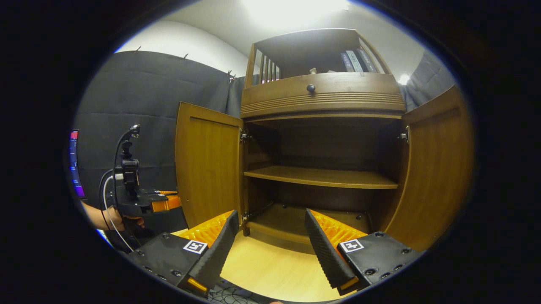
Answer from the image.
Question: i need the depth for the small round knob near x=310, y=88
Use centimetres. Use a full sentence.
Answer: From where the picture was taken, the small round knob near x=310, y=88 is about 36.2 cm away.

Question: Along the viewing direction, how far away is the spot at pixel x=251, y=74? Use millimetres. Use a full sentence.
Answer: The range from the camera to the spot at pixel x=251, y=74 is 543 mm.

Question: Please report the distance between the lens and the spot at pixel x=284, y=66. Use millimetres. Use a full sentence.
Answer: The z-distance from the camera to the spot at pixel x=284, y=66 is 813 mm.

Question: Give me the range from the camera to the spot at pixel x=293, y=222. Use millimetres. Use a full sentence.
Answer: The spot at pixel x=293, y=222 is at a depth of 589 mm.

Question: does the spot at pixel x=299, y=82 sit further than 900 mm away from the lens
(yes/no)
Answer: no

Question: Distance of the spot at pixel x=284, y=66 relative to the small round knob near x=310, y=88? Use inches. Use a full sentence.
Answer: The direct distance between the small round knob near x=310, y=88 and the spot at pixel x=284, y=66 works out to 27.3 in.

